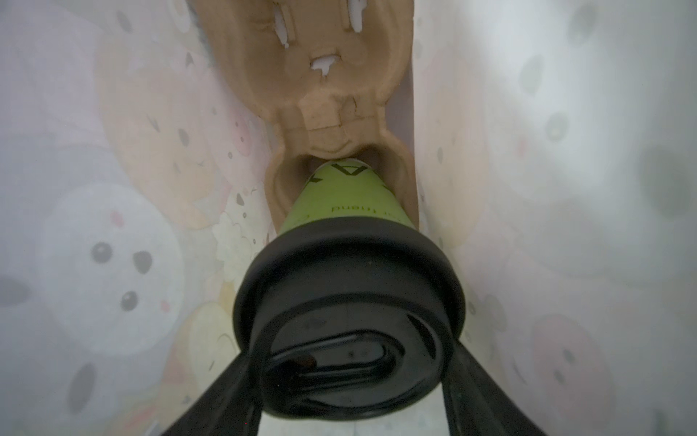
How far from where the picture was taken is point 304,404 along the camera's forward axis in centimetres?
8.6

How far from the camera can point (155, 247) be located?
0.287 feet

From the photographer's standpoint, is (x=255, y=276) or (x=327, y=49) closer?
(x=255, y=276)

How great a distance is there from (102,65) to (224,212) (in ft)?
0.222

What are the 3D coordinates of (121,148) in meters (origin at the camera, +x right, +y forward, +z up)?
(-0.076, 0.080, 0.019)

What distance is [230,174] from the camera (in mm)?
135

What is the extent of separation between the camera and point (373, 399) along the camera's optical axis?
0.088 meters

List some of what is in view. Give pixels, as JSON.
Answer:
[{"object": "carrier", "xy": [320, 76]}, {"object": "lid", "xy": [351, 299]}, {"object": "coffee", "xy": [346, 204]}]

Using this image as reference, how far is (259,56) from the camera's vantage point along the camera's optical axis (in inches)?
5.22

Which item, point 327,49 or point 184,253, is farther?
point 327,49

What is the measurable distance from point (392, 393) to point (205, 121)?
137 millimetres

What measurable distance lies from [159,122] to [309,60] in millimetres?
81

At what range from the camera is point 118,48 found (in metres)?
0.082

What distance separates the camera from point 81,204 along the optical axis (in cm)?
6.8

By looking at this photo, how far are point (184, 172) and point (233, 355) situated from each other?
0.287 ft

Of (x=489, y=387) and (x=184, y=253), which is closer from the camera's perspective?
(x=489, y=387)

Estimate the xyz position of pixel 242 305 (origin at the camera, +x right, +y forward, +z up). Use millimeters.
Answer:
(-35, 77, -28)

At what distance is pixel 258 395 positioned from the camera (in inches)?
3.09
